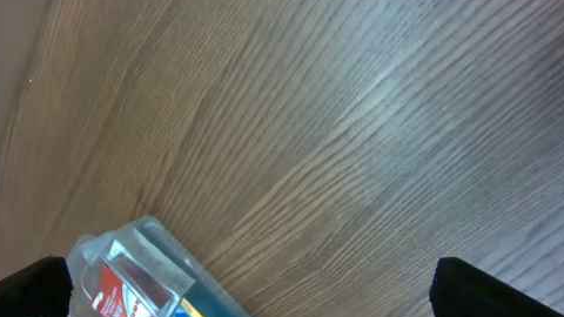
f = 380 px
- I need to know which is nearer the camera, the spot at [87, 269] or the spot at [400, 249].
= spot at [400, 249]
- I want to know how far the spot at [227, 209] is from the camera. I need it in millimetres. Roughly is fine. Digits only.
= 429
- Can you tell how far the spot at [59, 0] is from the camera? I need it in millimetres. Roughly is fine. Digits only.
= 448
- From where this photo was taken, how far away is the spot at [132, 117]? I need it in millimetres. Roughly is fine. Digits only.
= 451
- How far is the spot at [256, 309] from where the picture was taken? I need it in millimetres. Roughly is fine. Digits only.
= 451
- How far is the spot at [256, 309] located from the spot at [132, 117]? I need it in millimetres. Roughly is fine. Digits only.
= 272
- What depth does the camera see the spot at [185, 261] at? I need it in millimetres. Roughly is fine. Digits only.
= 468
